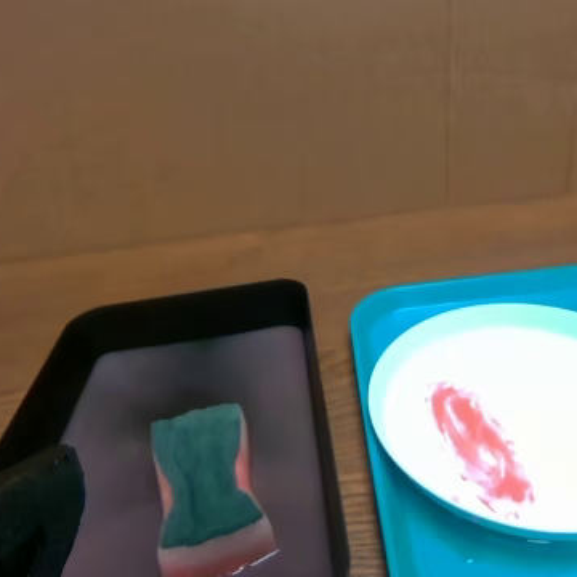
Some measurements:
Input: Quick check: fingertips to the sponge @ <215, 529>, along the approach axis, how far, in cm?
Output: About 10 centimeters.
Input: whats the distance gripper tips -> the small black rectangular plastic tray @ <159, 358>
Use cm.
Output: About 35 centimeters.
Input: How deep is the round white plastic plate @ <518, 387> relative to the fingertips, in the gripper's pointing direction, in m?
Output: About 0.20 meters.
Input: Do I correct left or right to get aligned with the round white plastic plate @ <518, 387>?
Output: Right.
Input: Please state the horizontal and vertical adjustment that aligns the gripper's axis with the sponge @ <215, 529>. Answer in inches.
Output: Left by 2 inches, down by 5 inches.
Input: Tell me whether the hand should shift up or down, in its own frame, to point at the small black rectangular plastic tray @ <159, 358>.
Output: Down.
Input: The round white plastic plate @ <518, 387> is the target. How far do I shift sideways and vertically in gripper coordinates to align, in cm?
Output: Right by 12 centimeters, down by 13 centimeters.
